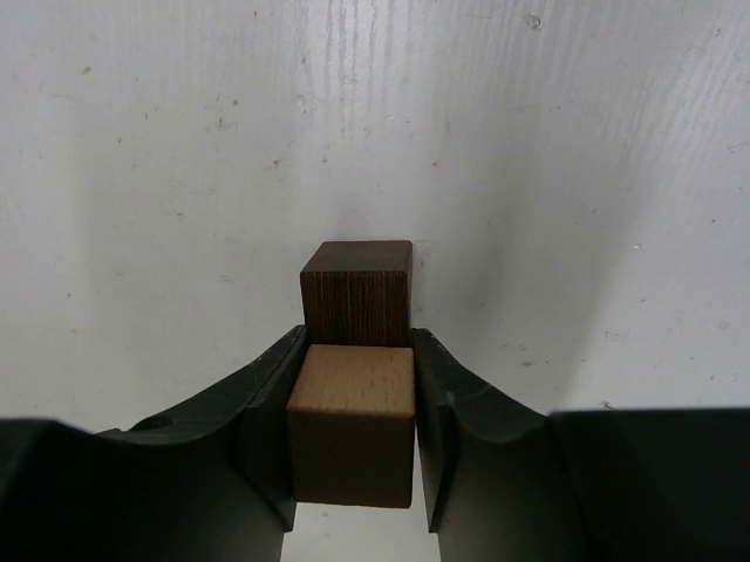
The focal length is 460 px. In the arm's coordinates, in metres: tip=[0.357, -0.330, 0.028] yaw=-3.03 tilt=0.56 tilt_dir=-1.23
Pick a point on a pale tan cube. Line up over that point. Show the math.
Pale tan cube: pixel (352, 424)
Where the gripper would land: (360, 337)
Gap right in the image ≈ 0.006 m
Gap up in the image ≈ 0.002 m
Image right, in the arm's axes = (cos(yaw), sin(yaw)) = (cos(-3.03), sin(-3.03)) = (-0.994, -0.111)
Image up, in the arm's axes = (-sin(yaw), cos(yaw)) = (0.111, -0.994)
Move = gap right * image right + gap up * image up = 0.006 * (-0.994, -0.111) + 0.002 * (0.111, -0.994) = (-0.006, -0.003) m
New position = tip + move = (0.357, -0.330) + (-0.006, -0.003) = (0.351, -0.333) m
Distance to move = sqrt((-0.006)^2 + (-0.003)^2) = 0.007 m
Already lined up (within 0.02 m)? 0.007 < 0.02, so yes
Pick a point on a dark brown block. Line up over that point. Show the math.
Dark brown block: pixel (356, 293)
Where the gripper would land: (360, 337)
Gap right in the image ≈ 0.003 m
Gap up in the image ≈ 0.023 m
Image right, in the arm's axes = (cos(yaw), sin(yaw)) = (cos(-3.03), sin(-3.03)) = (-0.994, -0.111)
Image up, in the arm's axes = (-sin(yaw), cos(yaw)) = (0.111, -0.994)
Move = gap right * image right + gap up * image up = 0.003 * (-0.994, -0.111) + 0.023 * (0.111, -0.994) = (0.000, -0.023) m
New position = tip + move = (0.357, -0.330) + (0.000, -0.023) = (0.357, -0.353) m
Distance to move = sqrt(0.000^2 + (-0.023)^2) = 0.023 m
Already lined up (within 0.02 m)? 0.023 >= 0.02, so no
